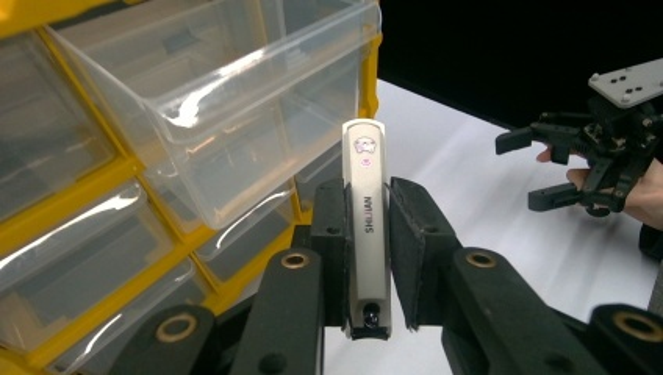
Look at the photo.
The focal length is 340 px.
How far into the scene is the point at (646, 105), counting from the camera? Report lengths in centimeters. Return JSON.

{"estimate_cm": 29.9}

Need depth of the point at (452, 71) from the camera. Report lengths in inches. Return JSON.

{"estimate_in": 47.2}

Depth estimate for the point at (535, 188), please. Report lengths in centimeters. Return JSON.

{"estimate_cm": 45.9}

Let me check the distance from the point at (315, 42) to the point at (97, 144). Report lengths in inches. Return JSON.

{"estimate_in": 5.7}

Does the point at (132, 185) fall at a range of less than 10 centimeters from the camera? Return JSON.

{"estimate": false}

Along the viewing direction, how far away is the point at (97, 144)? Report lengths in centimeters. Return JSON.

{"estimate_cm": 19.7}

